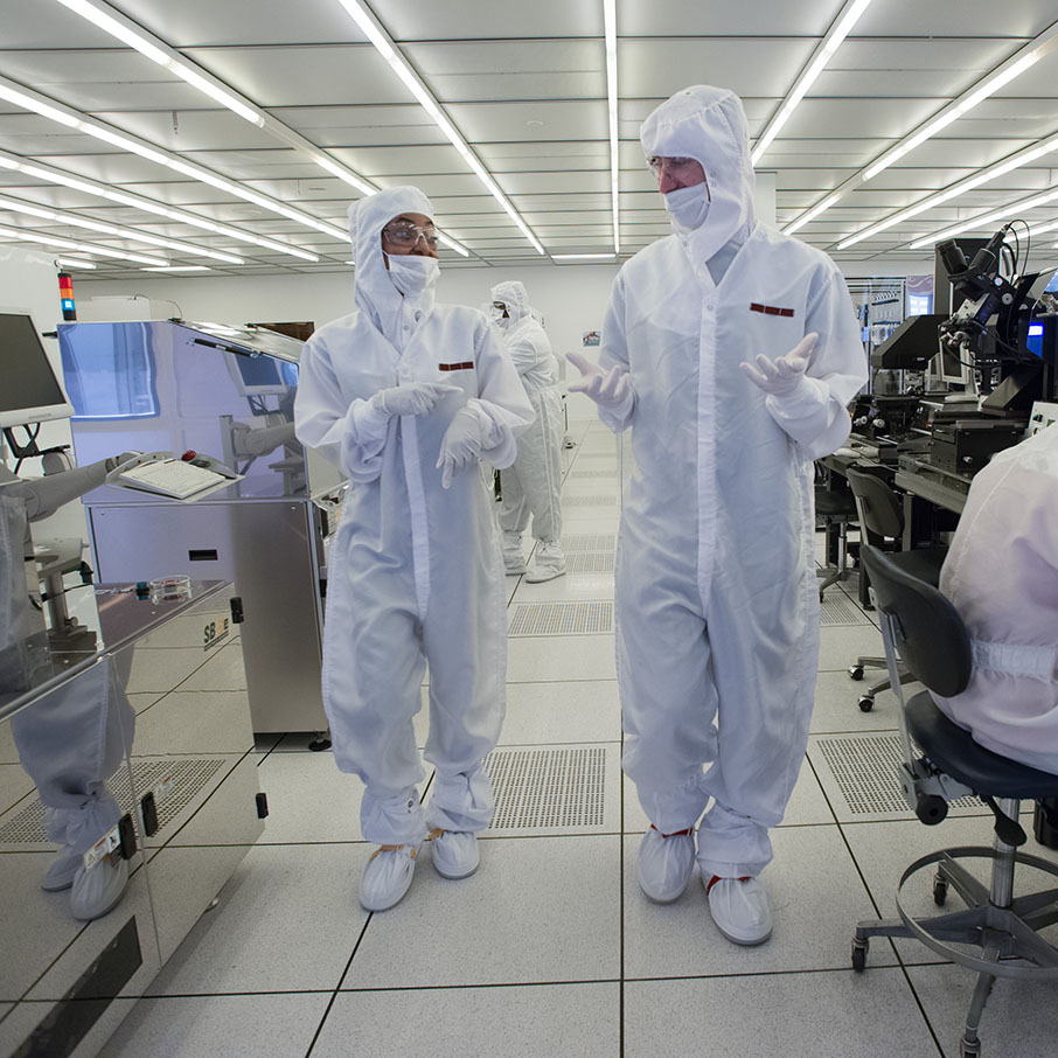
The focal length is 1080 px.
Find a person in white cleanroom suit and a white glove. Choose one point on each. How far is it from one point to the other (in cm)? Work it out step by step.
Person in white cleanroom suit: at (716, 506), depth ~ 254.0 cm
White glove: at (412, 397), depth ~ 265.4 cm
Offset across the image ~ 77.2 cm
Depth offset = 265.4 - 254.0 = 11.4 cm
Total distance = sqrt(offset across the image**2 + depth offset**2) = sqrt(77.2**2 + 11.4**2) = 78.0 cm
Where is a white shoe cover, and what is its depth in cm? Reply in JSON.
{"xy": [740, 909], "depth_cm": 264.9}
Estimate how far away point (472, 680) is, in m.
2.909
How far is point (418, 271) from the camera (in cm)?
282.2
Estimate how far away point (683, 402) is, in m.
2.561
